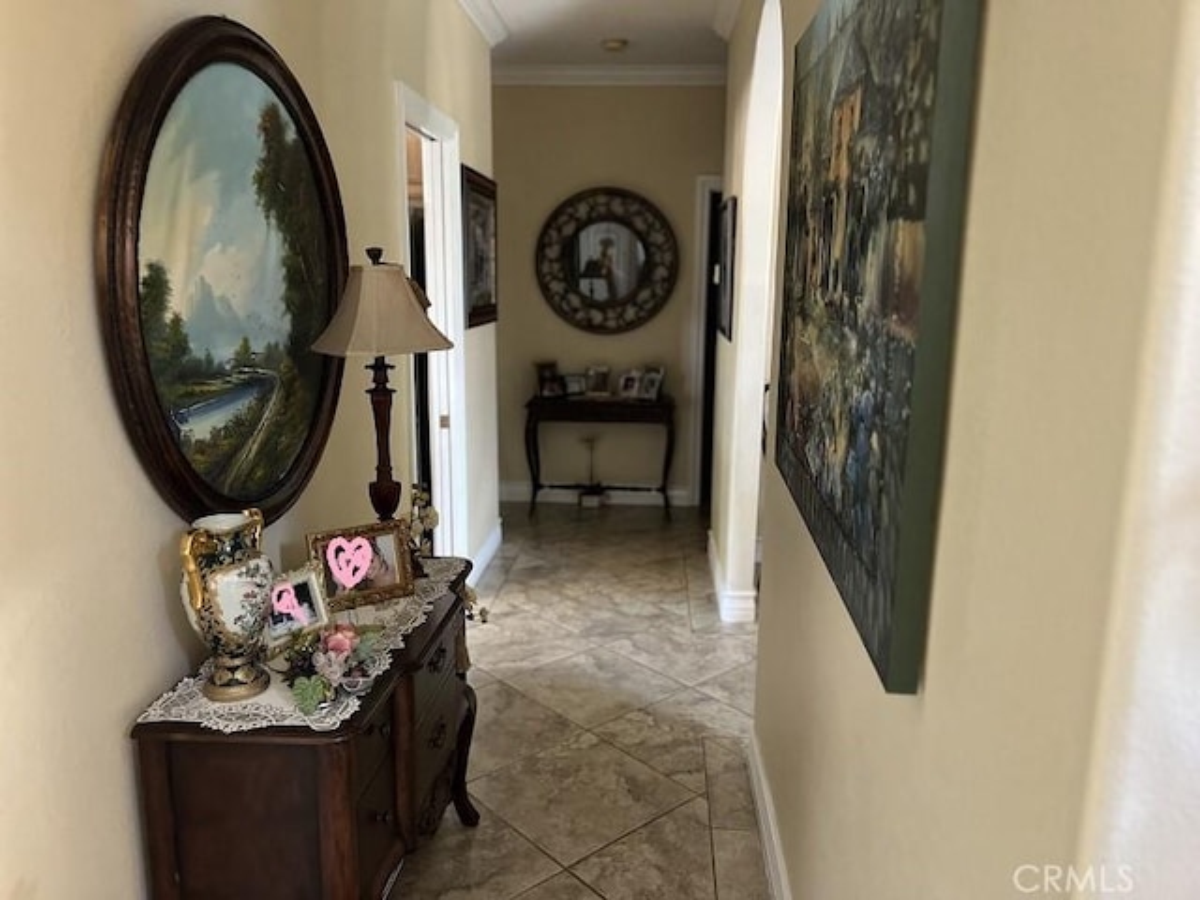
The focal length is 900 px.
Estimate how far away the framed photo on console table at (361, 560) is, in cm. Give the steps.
Edge pixels: (312, 563), (409, 545)
True size ~ 22.8 cm
Size in the image = sqrt((409 - 312)**2 + (563 - 545)**2) = 99 px
Depth = focal length * true size / size in the image = 900 * 22.8 / 99 = 207.3 cm
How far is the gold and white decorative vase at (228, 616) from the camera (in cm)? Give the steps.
Edge pixels: (214, 514), (243, 699)
True size ~ 34.0 cm
Size in the image = sqrt((243 - 214)**2 + (699 - 514)**2) = 187 px
Depth = focal length * true size / size in the image = 900 * 34.0 / 187 = 163.6 cm
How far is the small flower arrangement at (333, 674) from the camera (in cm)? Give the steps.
Edge pixels: (327, 624), (327, 708)
True size ~ 15.8 cm
Size in the image = 708 - 624 = 84 px
Depth = focal length * true size / size in the image = 900 * 15.8 / 84 = 169.3 cm
